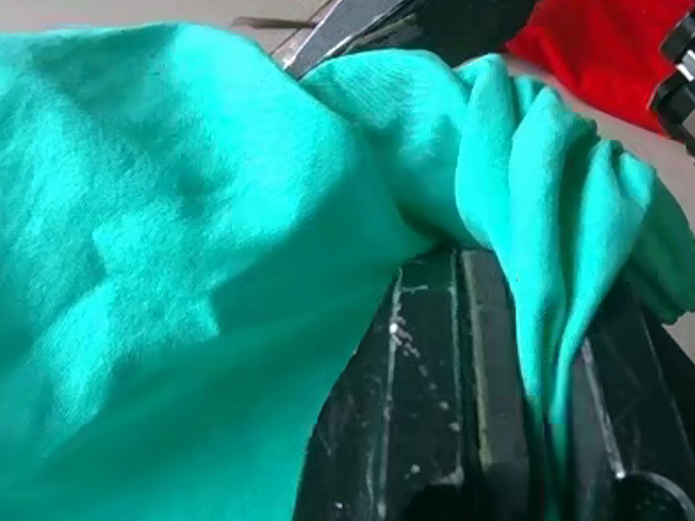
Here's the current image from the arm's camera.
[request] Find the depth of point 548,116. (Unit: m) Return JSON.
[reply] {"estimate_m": 0.073}
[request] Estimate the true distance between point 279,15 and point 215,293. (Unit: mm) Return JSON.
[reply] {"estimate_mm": 283}
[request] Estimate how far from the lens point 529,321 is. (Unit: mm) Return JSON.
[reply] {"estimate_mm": 65}
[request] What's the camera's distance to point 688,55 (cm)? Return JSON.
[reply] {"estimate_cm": 11.4}
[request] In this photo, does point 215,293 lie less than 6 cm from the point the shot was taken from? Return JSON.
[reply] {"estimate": false}
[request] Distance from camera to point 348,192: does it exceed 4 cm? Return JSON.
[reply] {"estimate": true}
